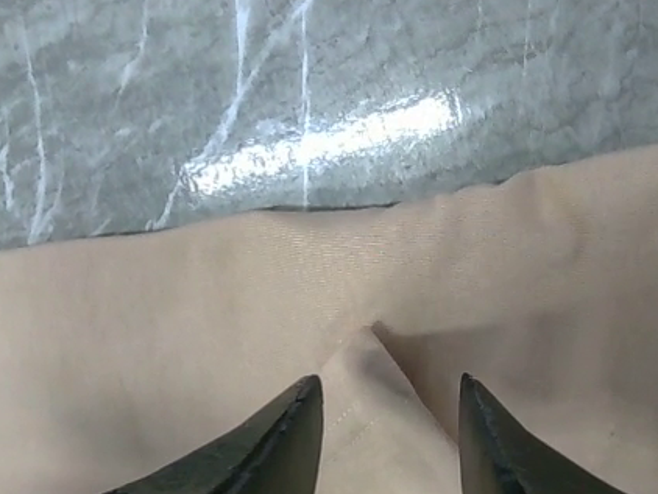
Robot self-check: advance 0.026m in gripper direction; still short of the cloth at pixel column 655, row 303? Answer yes or no.
No
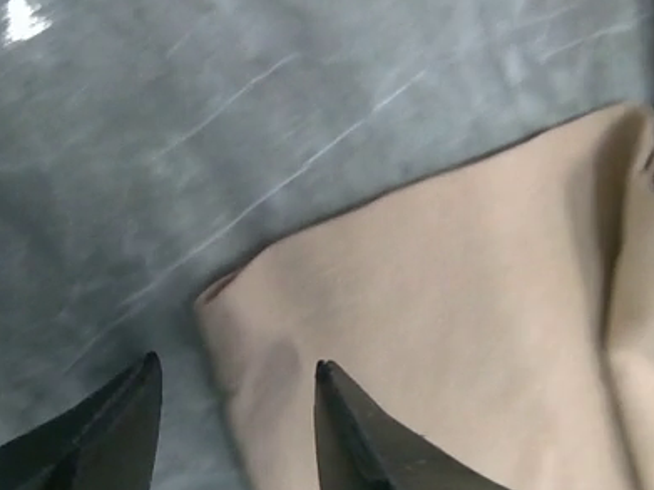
Robot self-check: advance 0.062m in gripper direction; still short of the fabric at pixel column 469, row 295? Answer yes or no.
No
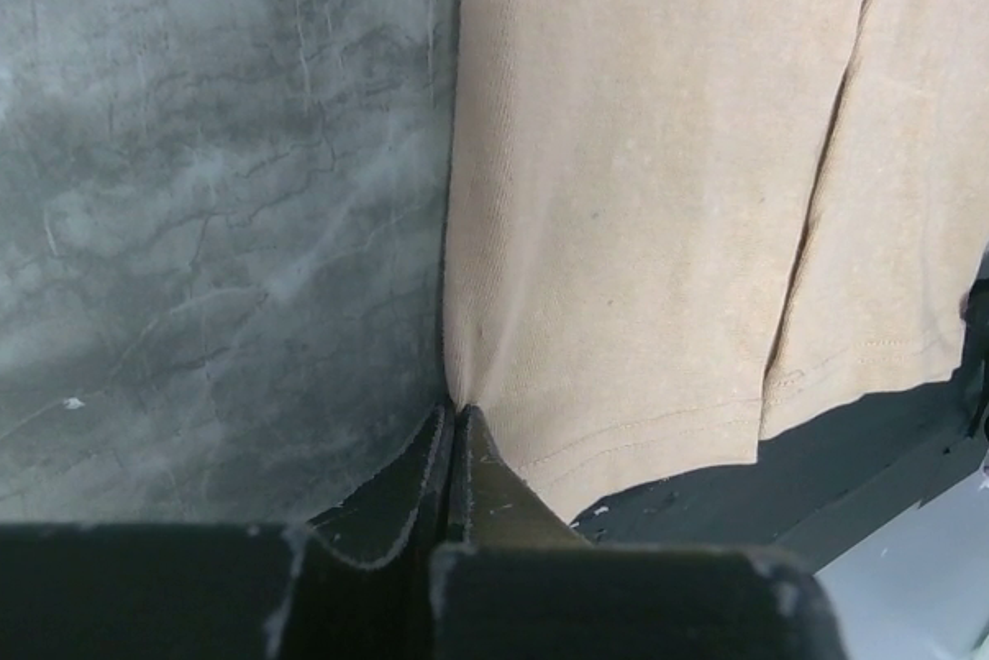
Robot self-check: advance 0.1m in gripper direction; still short of the tan cloth at pixel column 648, row 87? Answer yes or no.
No
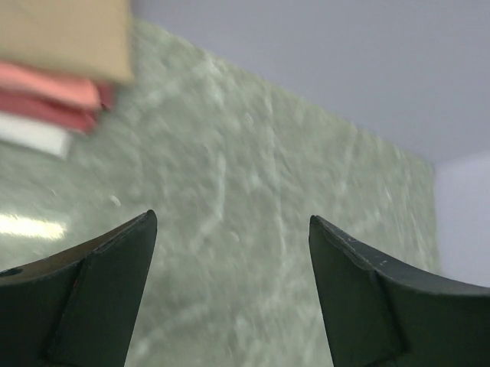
Robot self-check: advance 0.6m in gripper direction; still short of the tan cloth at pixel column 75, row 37? Answer yes or no.
No
